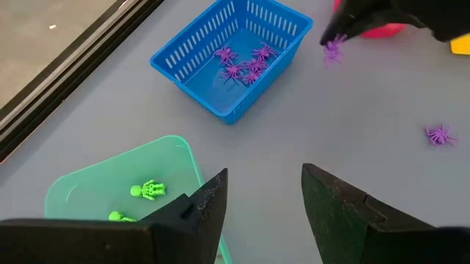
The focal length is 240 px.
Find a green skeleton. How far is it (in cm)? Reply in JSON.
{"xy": [150, 190], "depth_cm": 24.2}
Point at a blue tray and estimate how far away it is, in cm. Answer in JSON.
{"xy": [239, 23], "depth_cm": 32.2}
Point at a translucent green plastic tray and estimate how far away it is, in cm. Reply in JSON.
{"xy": [89, 193], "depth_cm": 22.8}
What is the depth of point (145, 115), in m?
0.294
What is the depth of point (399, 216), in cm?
6.1
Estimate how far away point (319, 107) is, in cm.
27.9
